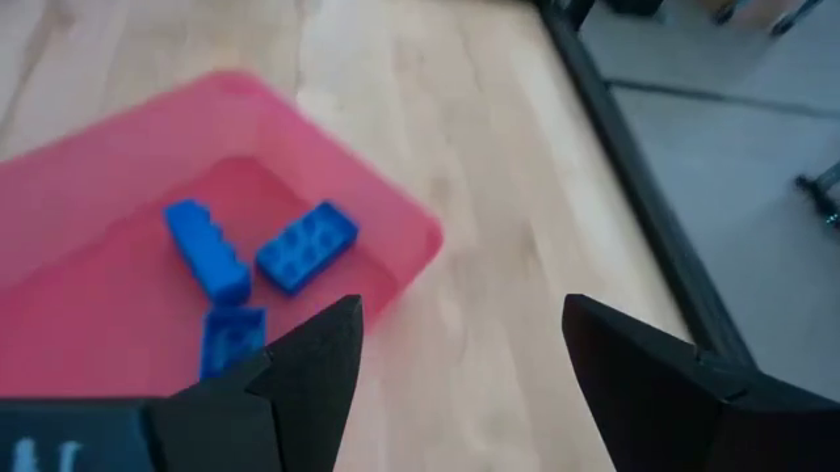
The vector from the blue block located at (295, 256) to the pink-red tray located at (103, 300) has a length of 110 millimetres.
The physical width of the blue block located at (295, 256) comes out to 36 millimetres.
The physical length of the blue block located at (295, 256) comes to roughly 62 millimetres.
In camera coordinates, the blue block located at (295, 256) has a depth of 264 millimetres.
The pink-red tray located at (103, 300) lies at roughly 241 millimetres from the camera.
